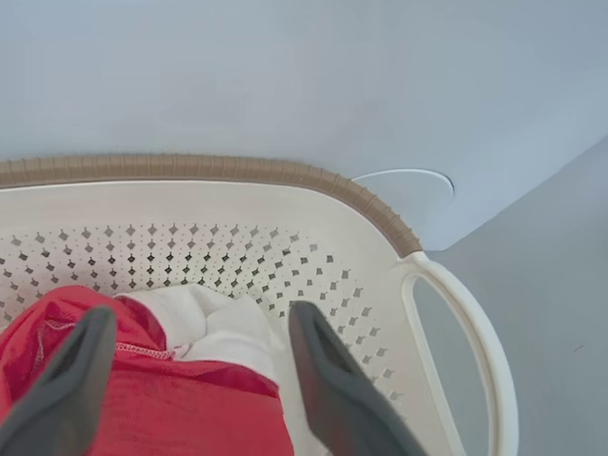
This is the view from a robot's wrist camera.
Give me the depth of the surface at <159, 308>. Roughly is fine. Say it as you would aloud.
twenty-nine centimetres
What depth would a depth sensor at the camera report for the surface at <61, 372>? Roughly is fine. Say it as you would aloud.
seven centimetres
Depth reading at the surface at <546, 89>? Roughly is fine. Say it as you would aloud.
twenty-five centimetres
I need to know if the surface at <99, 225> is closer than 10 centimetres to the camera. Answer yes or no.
no
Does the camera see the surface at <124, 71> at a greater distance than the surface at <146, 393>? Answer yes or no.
no
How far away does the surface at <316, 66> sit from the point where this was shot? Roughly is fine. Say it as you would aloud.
twenty centimetres
